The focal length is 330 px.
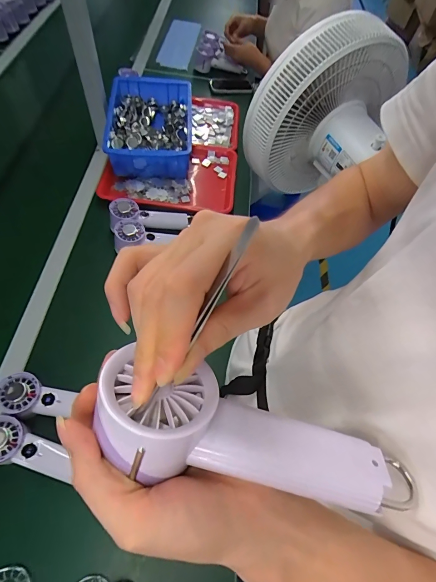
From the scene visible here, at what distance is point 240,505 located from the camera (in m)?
0.18

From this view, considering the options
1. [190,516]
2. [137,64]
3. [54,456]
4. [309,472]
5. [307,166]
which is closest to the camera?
[190,516]

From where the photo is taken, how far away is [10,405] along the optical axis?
50.8 centimetres

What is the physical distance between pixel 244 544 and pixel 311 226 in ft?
0.67

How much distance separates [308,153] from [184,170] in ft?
1.05

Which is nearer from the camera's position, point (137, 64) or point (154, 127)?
point (154, 127)

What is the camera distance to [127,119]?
865 mm

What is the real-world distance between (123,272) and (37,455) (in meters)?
0.45

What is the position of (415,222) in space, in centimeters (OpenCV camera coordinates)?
(13.9, -4.8, 23.2)

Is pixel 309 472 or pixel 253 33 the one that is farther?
pixel 253 33

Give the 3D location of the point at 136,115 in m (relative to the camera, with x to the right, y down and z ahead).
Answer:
(-0.221, -0.473, 0.889)

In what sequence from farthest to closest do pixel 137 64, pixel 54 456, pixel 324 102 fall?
1. pixel 137 64
2. pixel 324 102
3. pixel 54 456

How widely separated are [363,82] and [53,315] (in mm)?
759

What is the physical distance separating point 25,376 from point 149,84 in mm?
813

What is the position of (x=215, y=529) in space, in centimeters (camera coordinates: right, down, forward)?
(-0.1, 12.0, 16.6)

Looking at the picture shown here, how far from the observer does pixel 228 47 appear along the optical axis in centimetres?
119.0

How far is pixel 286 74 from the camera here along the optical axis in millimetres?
594

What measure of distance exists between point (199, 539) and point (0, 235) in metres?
1.67

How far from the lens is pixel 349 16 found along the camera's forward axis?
1.753ft

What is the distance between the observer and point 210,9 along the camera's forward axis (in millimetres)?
1865

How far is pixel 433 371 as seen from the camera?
192 millimetres

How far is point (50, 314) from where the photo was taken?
2.338ft

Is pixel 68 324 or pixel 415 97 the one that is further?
pixel 68 324
